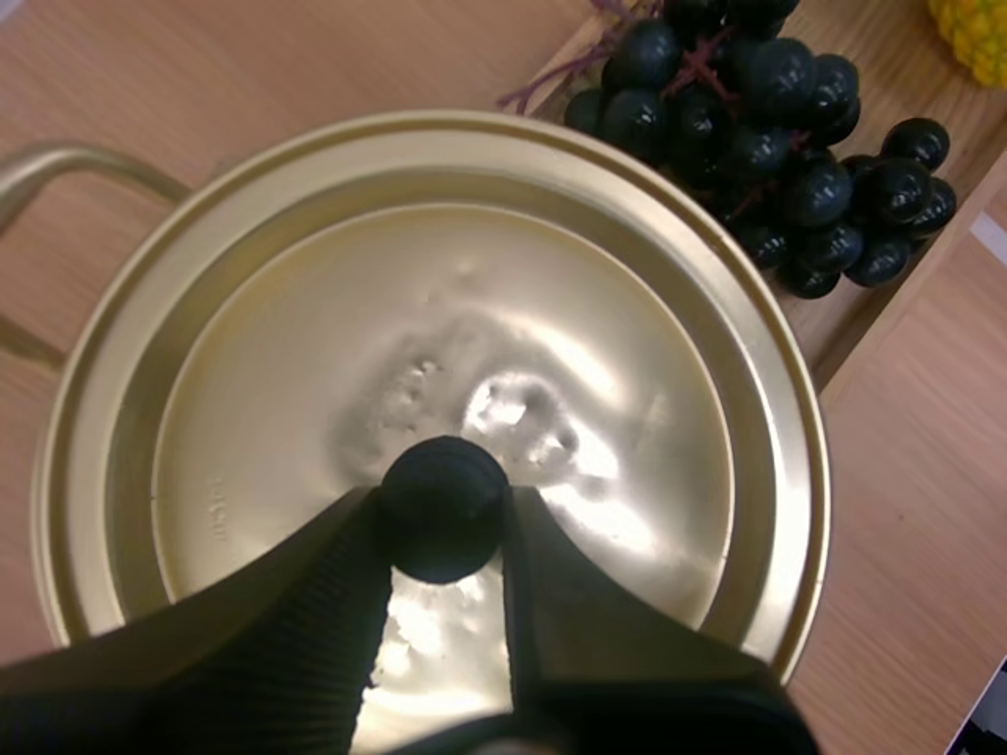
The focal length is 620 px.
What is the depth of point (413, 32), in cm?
22.6
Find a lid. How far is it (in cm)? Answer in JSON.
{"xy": [397, 282], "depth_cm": 14.4}
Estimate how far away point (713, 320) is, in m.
0.142
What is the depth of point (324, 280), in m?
0.142
